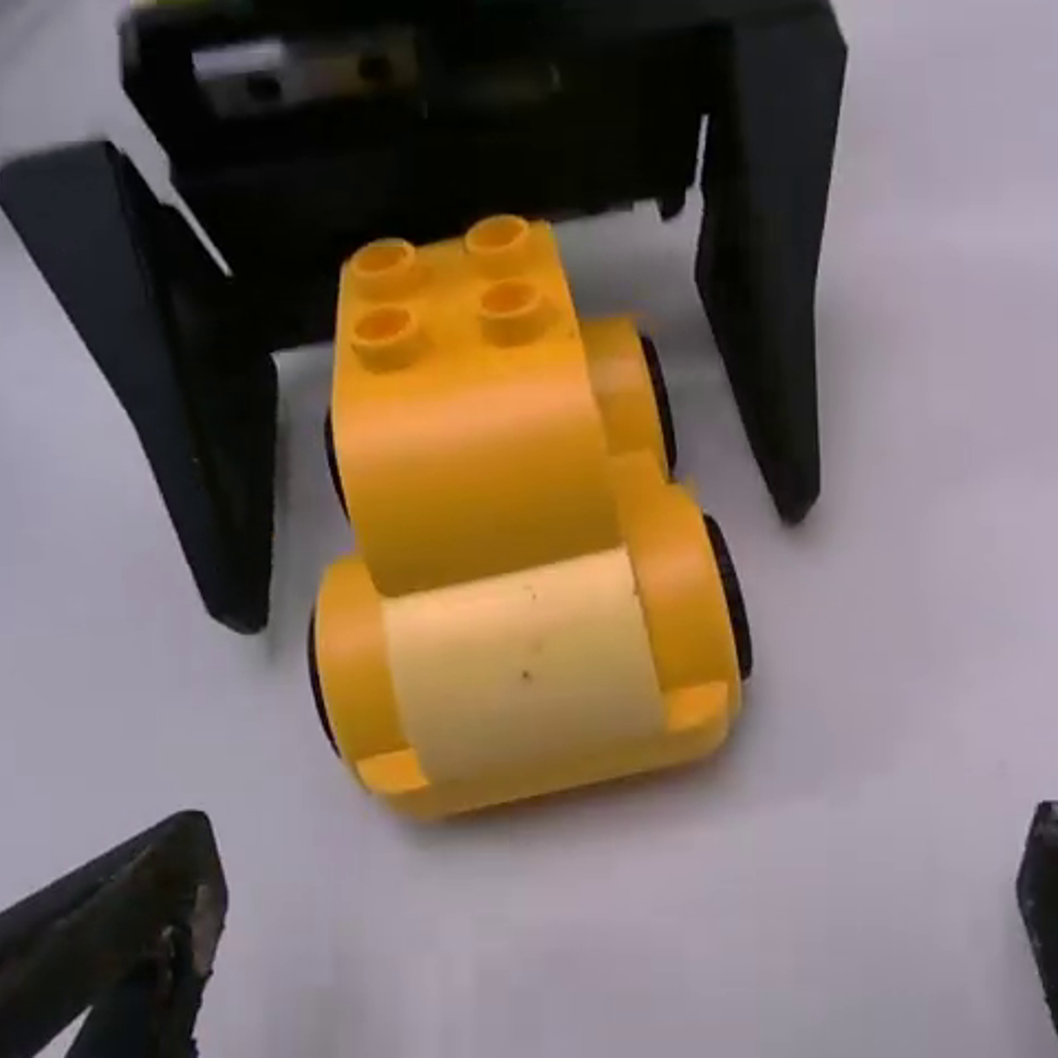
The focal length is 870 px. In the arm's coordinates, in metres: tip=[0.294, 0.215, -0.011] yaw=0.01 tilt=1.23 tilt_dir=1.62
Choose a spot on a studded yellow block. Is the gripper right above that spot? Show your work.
Studded yellow block: at (523, 638)
Where the gripper would land: (649, 950)
Offset right in the image ≈ -0.012 m
Offset up in the image ≈ 0.025 m
Image right, in the arm's axes = (cos(yaw), sin(yaw)) = (cos(0.01), sin(0.01)) = (1.000, 0.010)
Image up, in the arm's axes = (-sin(yaw), cos(yaw)) = (-0.010, 1.000)
Move = offset right × image right + offset up × image up = -0.012 × (1.000, 0.010) + 0.025 × (-0.010, 1.000) = (-0.012, 0.025) m
Target = tip + move = (0.294, 0.215) + (-0.012, 0.025) = (0.282, 0.240) m
Distance to move = √((-0.012)² + 0.025²) = 0.028 m
Lined up (within 0.02 m)? 0.028 ≥ 0.02, so no
